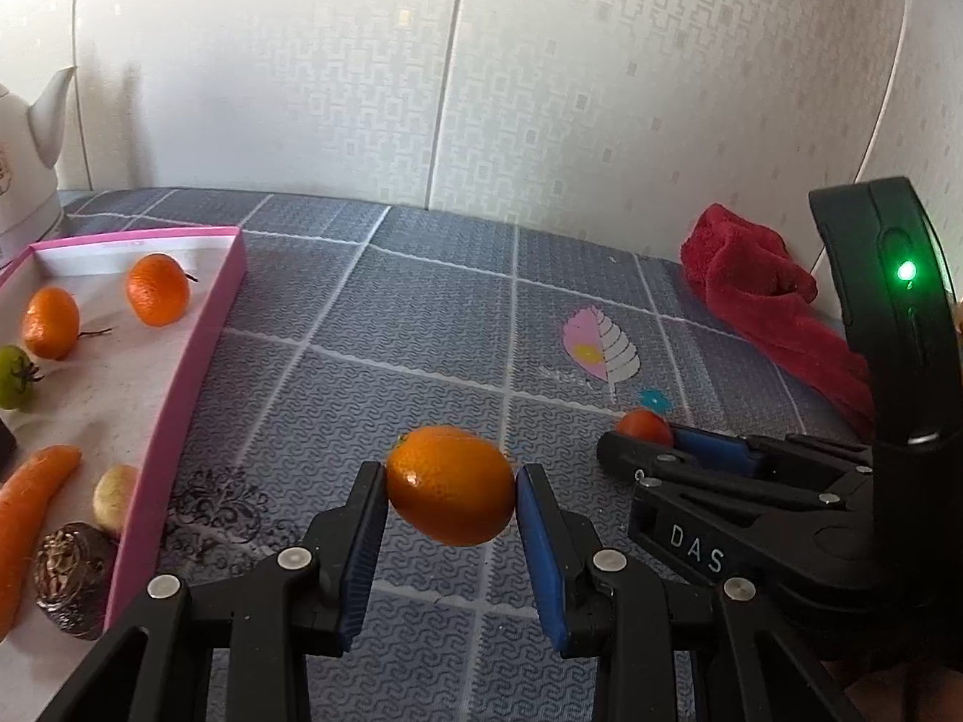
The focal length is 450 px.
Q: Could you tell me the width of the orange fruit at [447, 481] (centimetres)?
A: 3.7 centimetres.
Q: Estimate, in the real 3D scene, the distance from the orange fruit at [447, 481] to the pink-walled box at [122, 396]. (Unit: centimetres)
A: 17.1 centimetres.
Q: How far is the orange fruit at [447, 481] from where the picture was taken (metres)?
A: 0.112 metres.
